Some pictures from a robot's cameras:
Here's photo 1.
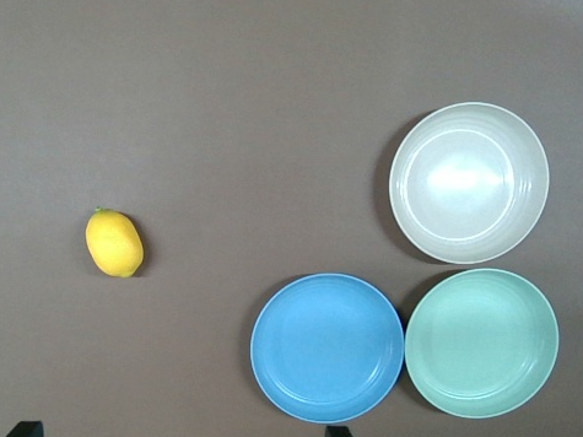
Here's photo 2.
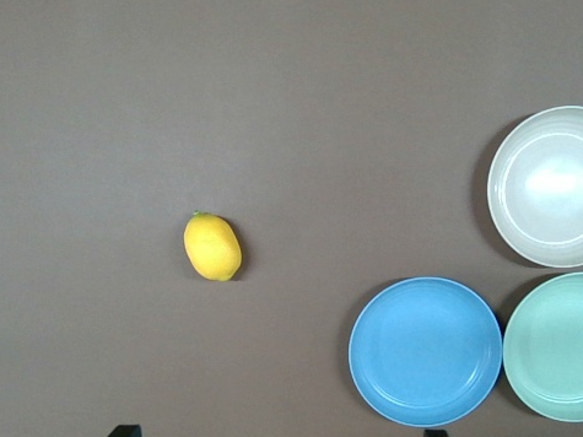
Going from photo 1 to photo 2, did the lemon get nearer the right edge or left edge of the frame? right edge
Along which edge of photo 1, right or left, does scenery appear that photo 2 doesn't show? right
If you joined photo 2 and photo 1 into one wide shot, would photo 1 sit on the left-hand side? no
